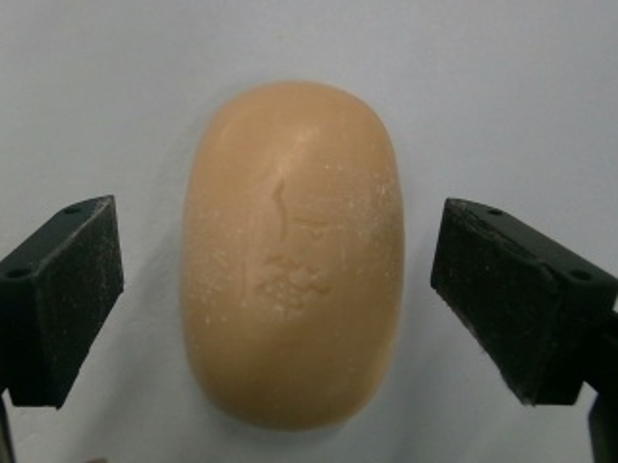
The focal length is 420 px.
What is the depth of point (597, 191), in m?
0.129
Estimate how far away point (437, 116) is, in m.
0.132
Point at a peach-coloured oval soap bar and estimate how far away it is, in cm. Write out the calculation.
Location: (294, 236)
Edges: (292, 83), (292, 429)
Span in the image = 429 - 83 = 346 px
Real span ≈ 8.9 cm
Distance = focal length * real span / span in the image = 420 * 8.9 / 346 = 10.8 cm
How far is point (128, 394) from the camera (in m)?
0.126
